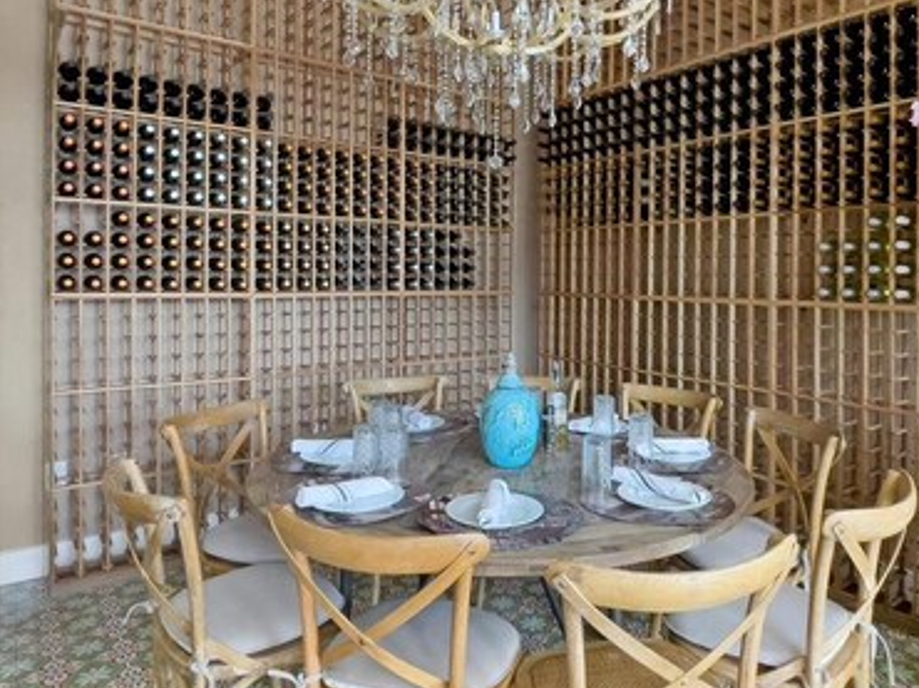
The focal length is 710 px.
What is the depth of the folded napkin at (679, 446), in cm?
237.5
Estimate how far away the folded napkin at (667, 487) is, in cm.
194.9
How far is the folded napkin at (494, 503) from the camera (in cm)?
175.0
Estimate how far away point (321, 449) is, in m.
2.297
